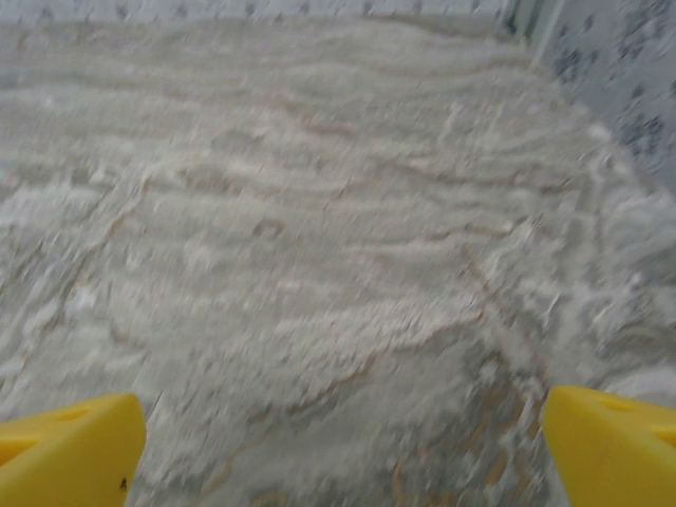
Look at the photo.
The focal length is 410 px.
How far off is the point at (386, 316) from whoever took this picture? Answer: 17.8 centimeters.
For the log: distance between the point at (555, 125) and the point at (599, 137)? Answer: 2.9 centimeters.
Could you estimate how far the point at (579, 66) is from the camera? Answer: 38.5 centimeters.
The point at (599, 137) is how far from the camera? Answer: 27.2 centimeters.
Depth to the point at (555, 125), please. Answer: 28.0 centimeters.
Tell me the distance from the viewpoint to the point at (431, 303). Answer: 18.3 centimeters.
